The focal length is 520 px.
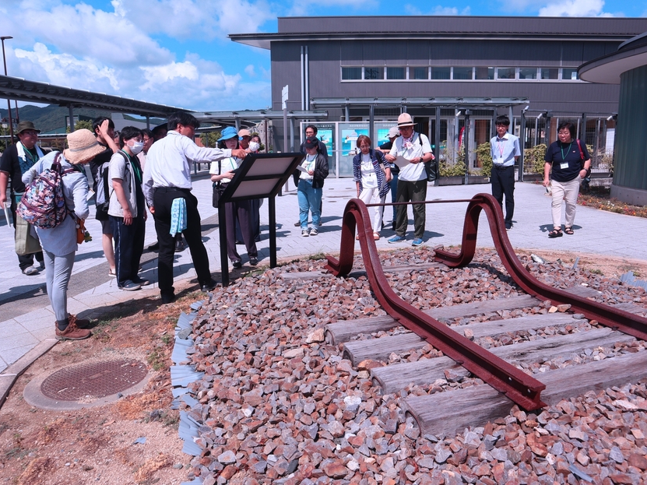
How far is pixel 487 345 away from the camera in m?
3.52

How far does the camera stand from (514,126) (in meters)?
21.8

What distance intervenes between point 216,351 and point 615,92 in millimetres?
32417

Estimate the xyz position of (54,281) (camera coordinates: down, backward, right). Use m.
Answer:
(0.35, -4.63, -2.41)

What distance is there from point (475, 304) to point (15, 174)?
6.35 m

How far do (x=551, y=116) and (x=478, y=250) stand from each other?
667 inches

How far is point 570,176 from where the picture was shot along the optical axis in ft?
27.5

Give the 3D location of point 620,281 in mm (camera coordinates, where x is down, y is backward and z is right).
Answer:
(401, -5292, 3063)

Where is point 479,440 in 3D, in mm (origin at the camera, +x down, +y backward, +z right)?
(961, -2503, 761)

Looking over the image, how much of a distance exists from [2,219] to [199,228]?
1012 centimetres

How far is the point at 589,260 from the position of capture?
22.3ft

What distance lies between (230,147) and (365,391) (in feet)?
18.0

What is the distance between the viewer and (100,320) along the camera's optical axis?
204 inches

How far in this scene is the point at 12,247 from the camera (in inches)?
362

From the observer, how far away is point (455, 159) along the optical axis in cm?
2096

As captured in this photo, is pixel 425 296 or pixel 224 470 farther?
pixel 425 296

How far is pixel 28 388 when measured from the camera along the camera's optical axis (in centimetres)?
378

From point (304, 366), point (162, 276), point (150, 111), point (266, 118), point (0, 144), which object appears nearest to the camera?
point (304, 366)

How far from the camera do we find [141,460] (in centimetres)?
282

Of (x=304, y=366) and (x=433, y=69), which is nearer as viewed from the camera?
(x=304, y=366)

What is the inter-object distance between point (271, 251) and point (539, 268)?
3.11 metres

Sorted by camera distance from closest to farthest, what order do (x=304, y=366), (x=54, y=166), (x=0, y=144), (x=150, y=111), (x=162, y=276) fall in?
(x=304, y=366) < (x=54, y=166) < (x=162, y=276) < (x=150, y=111) < (x=0, y=144)

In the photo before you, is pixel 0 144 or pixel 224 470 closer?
pixel 224 470
